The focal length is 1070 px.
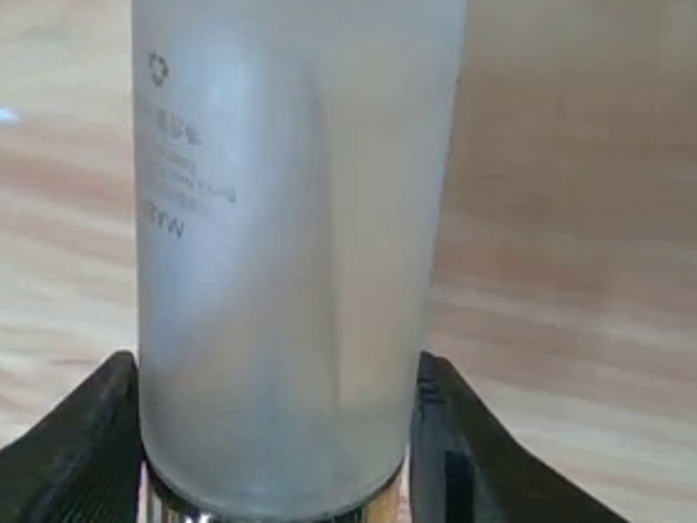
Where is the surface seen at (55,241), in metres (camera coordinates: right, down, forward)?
(-0.060, -0.004, 0.217)

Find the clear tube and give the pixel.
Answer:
(291, 202)

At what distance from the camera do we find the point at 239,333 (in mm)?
115

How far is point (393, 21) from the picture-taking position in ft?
0.34

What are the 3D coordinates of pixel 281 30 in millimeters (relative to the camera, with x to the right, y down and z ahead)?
(-6, -22, 100)

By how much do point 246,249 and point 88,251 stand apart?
0.11 m

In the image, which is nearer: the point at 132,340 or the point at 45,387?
the point at 132,340

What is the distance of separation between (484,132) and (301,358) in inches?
2.30

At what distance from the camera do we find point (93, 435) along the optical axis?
11.0 centimetres

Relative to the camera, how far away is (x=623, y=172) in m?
0.15

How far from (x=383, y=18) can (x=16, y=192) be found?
13.4 cm

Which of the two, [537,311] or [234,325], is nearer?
[234,325]

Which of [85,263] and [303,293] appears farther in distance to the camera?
[85,263]

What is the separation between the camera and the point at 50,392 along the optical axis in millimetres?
245

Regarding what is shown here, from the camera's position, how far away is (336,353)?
0.387 feet

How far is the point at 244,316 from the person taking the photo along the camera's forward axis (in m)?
0.11

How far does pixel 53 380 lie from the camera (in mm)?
242

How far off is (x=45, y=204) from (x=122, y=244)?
0.062ft
